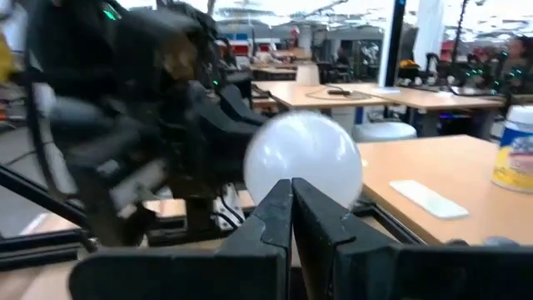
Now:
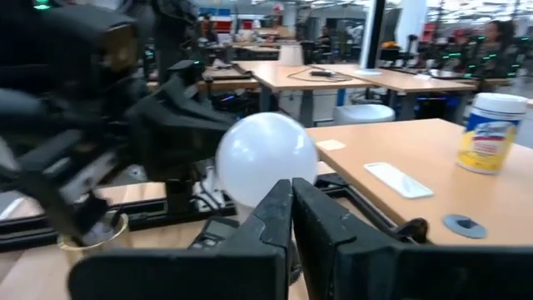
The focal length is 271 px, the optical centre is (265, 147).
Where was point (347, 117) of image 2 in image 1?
[367, 136]
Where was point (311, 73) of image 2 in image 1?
[328, 92]
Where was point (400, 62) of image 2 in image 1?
[419, 80]
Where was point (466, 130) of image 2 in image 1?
[501, 146]
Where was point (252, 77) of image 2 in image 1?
[270, 96]
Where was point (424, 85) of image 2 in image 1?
[446, 102]
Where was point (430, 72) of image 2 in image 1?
[452, 89]
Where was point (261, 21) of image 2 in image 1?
[277, 44]
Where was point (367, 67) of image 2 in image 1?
[385, 85]
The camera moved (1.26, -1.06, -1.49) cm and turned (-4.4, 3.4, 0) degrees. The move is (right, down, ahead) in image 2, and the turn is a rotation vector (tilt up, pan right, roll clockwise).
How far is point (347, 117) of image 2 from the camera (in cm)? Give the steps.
In image 1: (367, 136)
Lens distortion: small
With the camera's turn undone = (367, 136) rotated by (4.4, -3.4, 0) degrees = (350, 115)
Shift in x = 350 - 347 = 3 px, too small to triangulate
Estimated depth ≈ 184.7 cm
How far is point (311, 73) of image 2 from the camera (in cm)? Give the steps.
In image 1: (328, 92)
Lens distortion: small
With the camera's turn undone = (328, 92) rotated by (4.4, -3.4, 0) degrees = (312, 71)
Shift in y = 71 - 73 = -2 px, too small to triangulate
Estimated depth ≈ 224.4 cm
